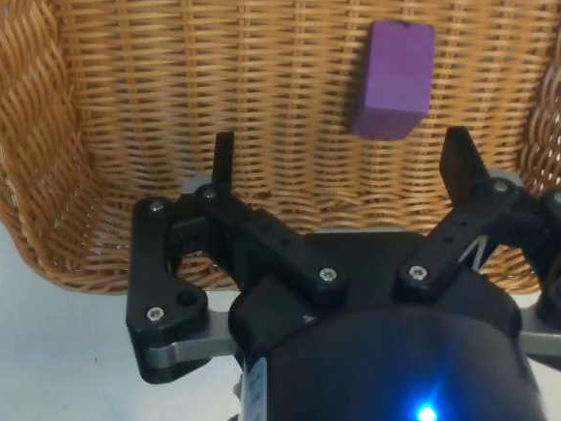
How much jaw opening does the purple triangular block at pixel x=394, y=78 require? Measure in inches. 1.3 in
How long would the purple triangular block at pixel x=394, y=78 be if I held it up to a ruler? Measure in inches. 2.4 in
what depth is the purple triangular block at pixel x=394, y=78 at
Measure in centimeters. 28.3 cm
